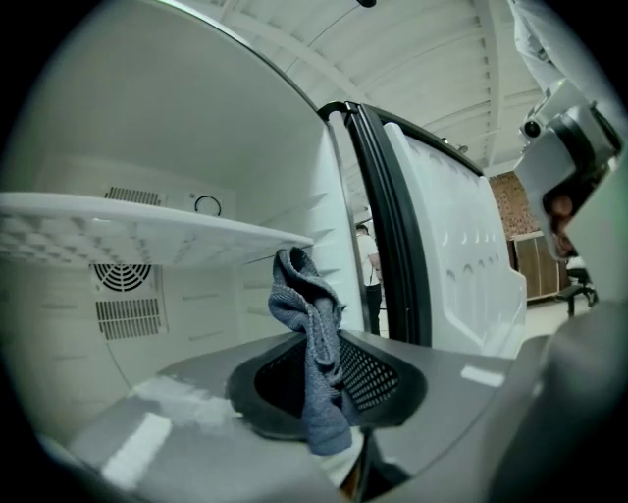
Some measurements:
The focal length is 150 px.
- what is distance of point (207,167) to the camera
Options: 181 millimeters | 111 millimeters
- 181 millimeters
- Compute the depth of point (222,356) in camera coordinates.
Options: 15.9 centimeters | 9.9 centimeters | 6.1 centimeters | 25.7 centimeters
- 6.1 centimeters
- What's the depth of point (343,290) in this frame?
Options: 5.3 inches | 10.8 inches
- 5.3 inches
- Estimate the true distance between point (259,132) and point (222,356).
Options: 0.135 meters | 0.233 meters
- 0.233 meters
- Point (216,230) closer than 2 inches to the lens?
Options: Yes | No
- No
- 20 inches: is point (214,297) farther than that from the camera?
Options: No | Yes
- No
